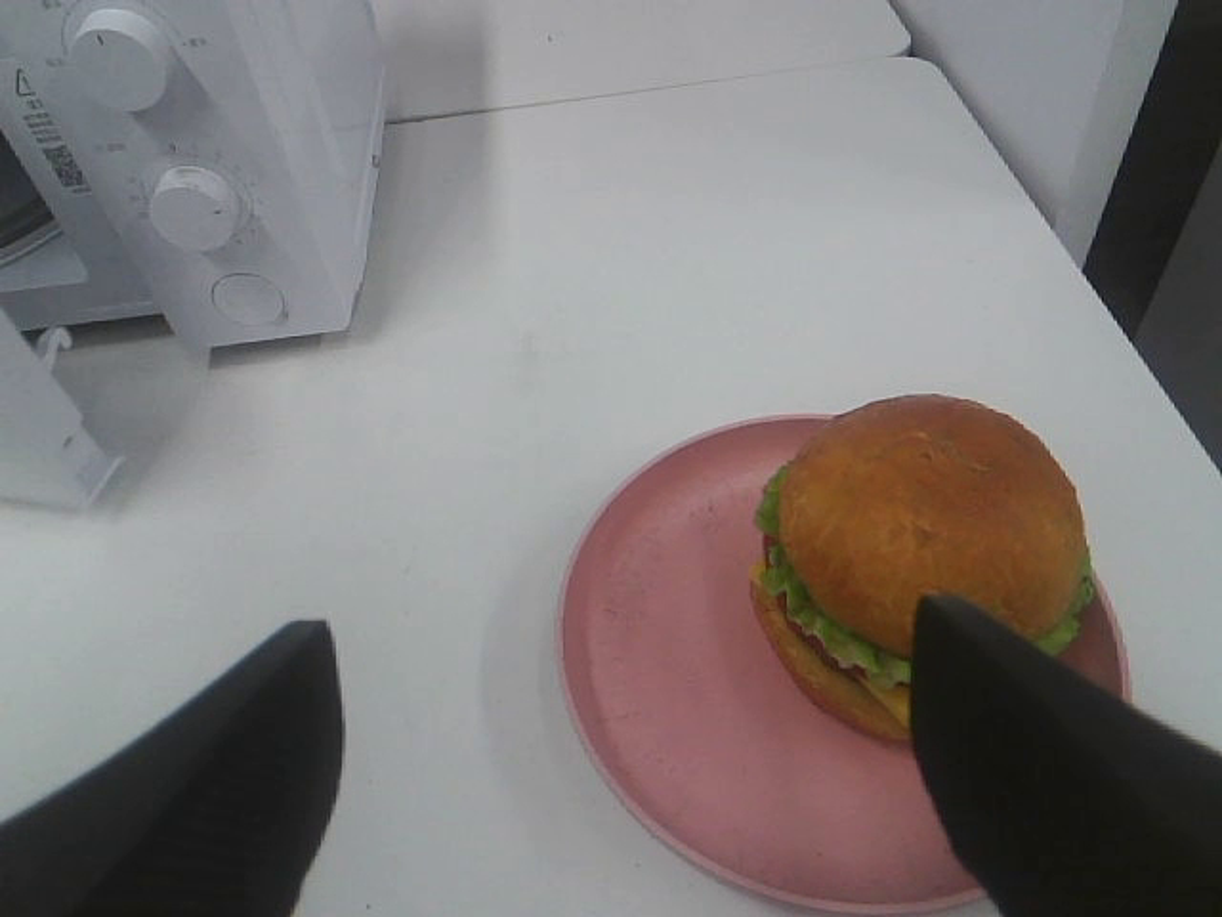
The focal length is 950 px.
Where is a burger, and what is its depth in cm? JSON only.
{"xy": [919, 495], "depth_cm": 31.9}
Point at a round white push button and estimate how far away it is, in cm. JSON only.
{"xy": [249, 297], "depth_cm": 50.7}
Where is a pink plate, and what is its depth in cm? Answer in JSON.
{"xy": [799, 810], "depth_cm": 34.3}
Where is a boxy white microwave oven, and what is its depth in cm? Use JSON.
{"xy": [193, 142], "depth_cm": 43.7}
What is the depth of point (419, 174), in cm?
65.4
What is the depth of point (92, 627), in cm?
43.0
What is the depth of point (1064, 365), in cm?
48.9
